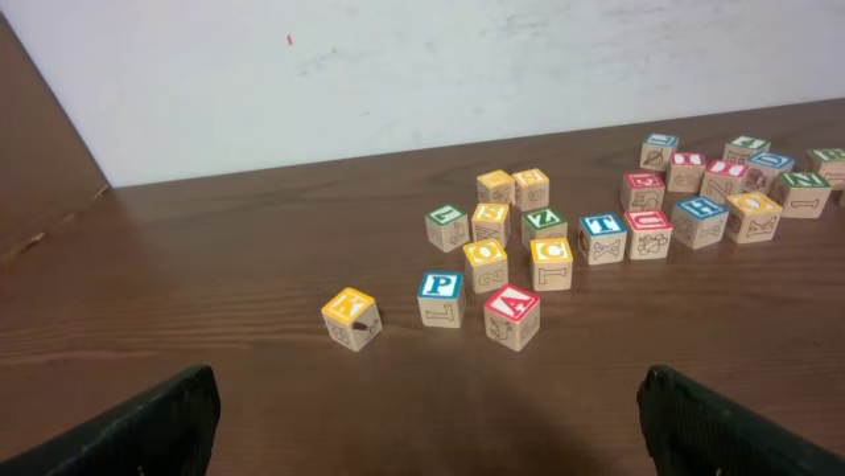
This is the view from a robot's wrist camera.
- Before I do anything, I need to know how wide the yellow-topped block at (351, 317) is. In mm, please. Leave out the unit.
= 44
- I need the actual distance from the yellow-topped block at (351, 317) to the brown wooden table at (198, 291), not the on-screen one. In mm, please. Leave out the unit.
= 197
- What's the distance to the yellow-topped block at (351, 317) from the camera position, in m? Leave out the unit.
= 0.306
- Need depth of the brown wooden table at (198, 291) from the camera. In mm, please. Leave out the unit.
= 411
